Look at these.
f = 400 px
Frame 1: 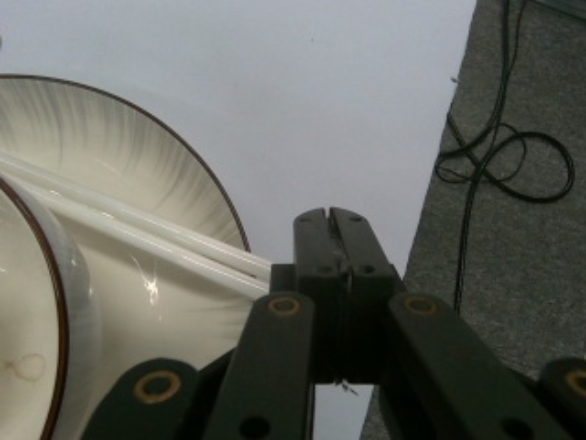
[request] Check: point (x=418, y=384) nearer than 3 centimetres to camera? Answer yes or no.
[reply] No
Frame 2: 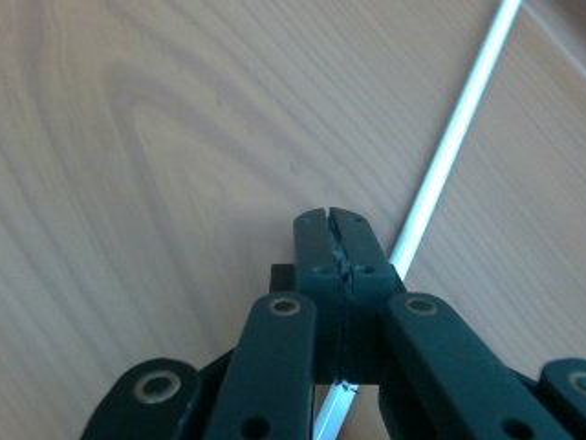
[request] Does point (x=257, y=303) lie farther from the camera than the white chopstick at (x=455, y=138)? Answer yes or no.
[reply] No
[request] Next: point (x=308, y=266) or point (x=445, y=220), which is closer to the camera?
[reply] Point (x=308, y=266)
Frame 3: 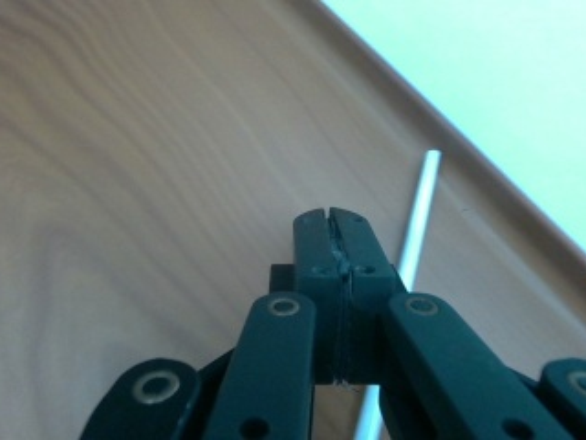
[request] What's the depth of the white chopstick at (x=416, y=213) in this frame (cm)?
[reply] 12.7 centimetres
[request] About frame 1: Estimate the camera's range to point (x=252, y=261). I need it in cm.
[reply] 14.6 centimetres
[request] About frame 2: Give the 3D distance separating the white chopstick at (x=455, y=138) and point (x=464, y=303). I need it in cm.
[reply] 4.9 centimetres
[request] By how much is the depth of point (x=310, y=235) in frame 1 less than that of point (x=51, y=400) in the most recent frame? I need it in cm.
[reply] 2.2 centimetres
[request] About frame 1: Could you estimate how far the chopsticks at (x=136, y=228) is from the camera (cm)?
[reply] 16.2 centimetres
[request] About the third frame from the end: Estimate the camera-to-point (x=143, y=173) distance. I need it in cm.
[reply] 16.5 centimetres
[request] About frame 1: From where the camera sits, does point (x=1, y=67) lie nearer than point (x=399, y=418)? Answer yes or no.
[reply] No
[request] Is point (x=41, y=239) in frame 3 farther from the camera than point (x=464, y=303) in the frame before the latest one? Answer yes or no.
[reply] Yes
